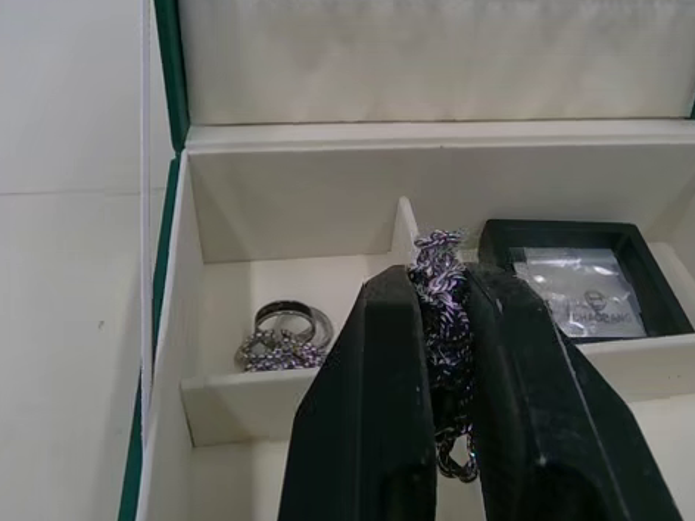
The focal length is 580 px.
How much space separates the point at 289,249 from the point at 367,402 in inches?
6.74

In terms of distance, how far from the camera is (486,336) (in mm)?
75

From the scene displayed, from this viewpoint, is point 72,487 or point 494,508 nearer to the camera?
point 494,508

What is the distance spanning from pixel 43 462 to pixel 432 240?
6.22 inches

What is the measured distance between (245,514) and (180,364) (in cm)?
4.7

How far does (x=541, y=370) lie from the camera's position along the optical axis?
0.068 m

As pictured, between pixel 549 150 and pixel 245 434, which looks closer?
pixel 245 434

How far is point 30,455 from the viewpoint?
193 millimetres

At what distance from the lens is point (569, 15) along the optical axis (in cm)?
21.7

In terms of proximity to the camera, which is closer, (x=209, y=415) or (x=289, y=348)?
(x=209, y=415)

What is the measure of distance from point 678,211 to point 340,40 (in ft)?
0.535

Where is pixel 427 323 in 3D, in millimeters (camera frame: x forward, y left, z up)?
(87, -12, -9)

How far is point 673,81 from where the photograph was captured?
0.237 meters

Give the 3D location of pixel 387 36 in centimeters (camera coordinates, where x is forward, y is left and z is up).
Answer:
(21.3, -1.5, 8.4)

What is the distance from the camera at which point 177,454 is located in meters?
0.159

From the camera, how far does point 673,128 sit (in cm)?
23.6

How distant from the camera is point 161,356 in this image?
14.4 cm

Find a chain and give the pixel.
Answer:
[442, 293]
